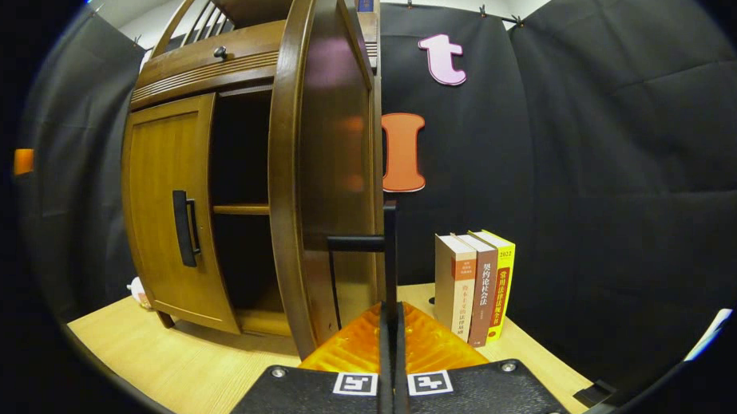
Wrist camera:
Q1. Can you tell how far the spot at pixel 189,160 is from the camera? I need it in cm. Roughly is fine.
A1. 38 centimetres

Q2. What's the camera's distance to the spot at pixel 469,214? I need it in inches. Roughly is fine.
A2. 38 inches

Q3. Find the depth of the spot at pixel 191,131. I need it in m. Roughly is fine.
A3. 0.37 metres

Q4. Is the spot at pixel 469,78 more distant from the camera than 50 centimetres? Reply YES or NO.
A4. YES

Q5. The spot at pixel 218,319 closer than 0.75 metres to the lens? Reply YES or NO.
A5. YES

